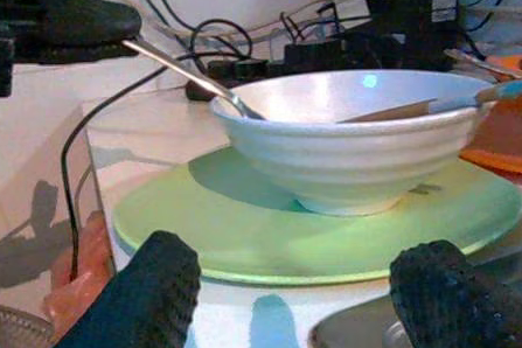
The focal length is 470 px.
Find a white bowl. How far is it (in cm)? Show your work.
Position in the image: (343, 169)
Edge pixels: (231, 143), (467, 143)
Span in pixels = 467 - 231 = 236 px
Actual span ~ 11.7 cm
Depth = focal length * actual span / span in pixels = 470 * 11.7 / 236 = 23.3 cm
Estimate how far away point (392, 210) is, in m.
0.27
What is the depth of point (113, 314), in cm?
7.0
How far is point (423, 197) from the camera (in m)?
0.28
